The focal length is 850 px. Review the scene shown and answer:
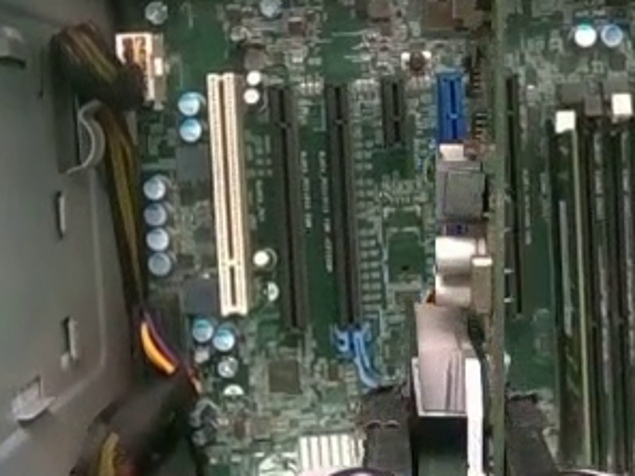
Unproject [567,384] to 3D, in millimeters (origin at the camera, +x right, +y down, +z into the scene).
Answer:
(93, 55, 312)

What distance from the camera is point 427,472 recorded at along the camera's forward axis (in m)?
0.132

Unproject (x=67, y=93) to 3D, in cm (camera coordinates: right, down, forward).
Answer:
(-7.8, -4.6, 27.1)

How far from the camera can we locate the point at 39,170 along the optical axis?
24.8 cm

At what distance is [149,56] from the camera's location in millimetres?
289

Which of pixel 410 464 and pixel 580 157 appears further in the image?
pixel 580 157

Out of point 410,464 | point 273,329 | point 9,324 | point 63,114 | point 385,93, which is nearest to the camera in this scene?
point 410,464

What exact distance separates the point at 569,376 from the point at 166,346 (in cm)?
14.6

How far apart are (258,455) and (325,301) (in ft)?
0.206

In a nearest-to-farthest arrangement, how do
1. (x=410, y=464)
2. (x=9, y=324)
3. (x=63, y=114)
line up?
1. (x=410, y=464)
2. (x=9, y=324)
3. (x=63, y=114)

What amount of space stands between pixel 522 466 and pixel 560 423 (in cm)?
20.7

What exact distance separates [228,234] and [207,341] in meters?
0.043

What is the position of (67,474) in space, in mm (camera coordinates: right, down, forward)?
(-72, 69, 260)

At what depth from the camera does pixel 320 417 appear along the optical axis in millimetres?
320

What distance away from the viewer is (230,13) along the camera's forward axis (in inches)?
12.10

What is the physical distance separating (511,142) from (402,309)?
0.073 metres

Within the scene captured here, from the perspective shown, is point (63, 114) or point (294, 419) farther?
point (294, 419)

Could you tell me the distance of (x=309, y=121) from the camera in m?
0.310

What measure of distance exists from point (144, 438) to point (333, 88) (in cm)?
13.1

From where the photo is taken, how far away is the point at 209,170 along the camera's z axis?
30.9 cm

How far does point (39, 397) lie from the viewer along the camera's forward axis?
9.63 inches

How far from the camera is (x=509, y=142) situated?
0.299 m
